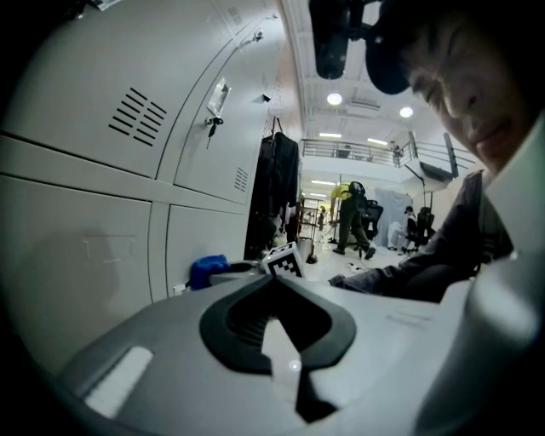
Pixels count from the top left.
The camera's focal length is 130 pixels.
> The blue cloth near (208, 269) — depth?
22.8 cm
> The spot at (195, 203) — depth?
22.4 cm
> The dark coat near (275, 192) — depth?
100.6 cm
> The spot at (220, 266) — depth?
24.0 cm
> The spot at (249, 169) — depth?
40.6 cm
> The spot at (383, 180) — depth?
332.5 cm
